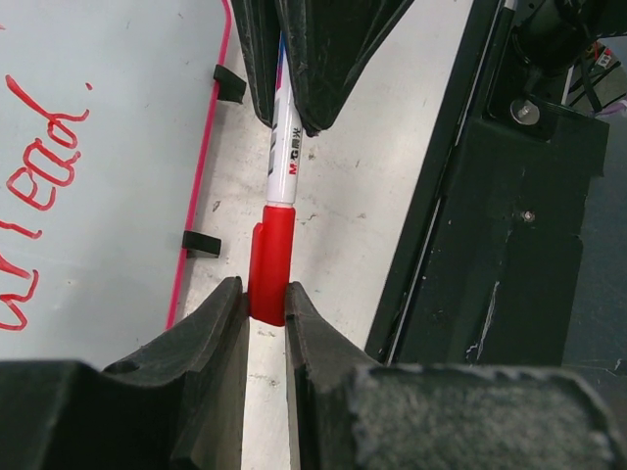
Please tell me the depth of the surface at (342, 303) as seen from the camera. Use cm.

Approx. 34.9 cm

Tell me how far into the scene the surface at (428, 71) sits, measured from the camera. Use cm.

Approx. 42.5 cm

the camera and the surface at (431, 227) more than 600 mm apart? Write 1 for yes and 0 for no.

0

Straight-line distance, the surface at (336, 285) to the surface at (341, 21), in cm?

Approx. 25.1 cm

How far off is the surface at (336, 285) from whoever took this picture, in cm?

Approx. 35.3 cm

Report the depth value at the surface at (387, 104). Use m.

Approx. 0.407 m

